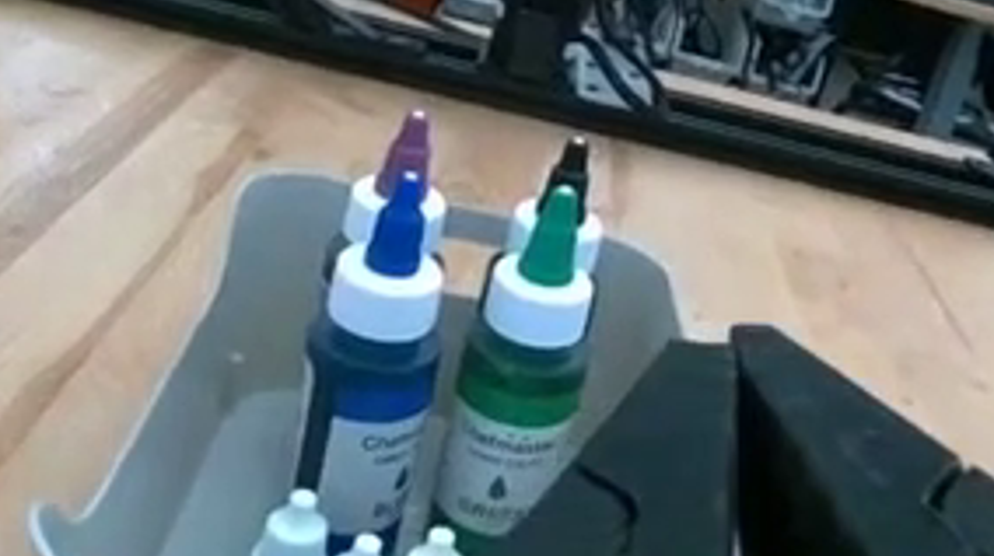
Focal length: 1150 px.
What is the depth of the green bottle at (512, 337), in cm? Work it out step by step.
Real size ≈ 3.1 cm
Opposite edges: (470, 329), (586, 352)
Apparent size = √((586 − 470)² + (352 − 329)²) = 118 px
Depth = focal length × real size ÷ apparent size = 1150 × 3.1 ÷ 118 = 30.2 cm
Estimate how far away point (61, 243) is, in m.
0.45
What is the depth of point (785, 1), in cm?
225.8
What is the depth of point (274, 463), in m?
0.35
